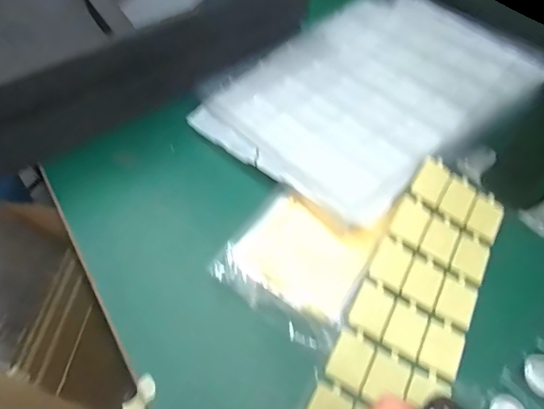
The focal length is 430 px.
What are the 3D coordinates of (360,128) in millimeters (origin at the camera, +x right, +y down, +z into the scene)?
(84, -73, 415)

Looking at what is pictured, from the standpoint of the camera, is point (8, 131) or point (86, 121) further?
point (86, 121)

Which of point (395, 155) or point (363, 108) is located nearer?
point (395, 155)

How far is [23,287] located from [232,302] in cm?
60.6

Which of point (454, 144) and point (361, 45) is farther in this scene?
point (361, 45)

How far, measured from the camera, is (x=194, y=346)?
343 mm

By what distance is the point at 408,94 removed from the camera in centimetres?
44.1

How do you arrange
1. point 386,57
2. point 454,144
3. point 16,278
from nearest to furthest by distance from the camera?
point 454,144
point 386,57
point 16,278

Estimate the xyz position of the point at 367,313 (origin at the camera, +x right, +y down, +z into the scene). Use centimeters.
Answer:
(7.3, 8.3, 33.2)

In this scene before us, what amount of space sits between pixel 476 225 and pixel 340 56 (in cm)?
23.1

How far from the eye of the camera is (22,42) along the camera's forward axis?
1.379ft

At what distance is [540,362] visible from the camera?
31.9 cm

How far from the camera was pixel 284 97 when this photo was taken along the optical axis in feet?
1.465

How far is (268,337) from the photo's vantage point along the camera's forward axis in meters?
0.334

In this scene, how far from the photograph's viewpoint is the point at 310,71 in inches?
18.49

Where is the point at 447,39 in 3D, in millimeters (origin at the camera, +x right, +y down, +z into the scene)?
(198, -186, 490)

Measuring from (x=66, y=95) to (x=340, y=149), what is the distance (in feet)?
0.869

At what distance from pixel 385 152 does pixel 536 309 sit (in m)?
0.173

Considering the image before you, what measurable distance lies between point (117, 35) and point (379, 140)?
10.20 inches

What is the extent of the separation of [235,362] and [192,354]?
0.118 ft

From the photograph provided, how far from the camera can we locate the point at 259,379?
0.319 m

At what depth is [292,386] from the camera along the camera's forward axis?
31.0 cm

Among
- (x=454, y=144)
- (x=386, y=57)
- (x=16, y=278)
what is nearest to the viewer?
(x=454, y=144)
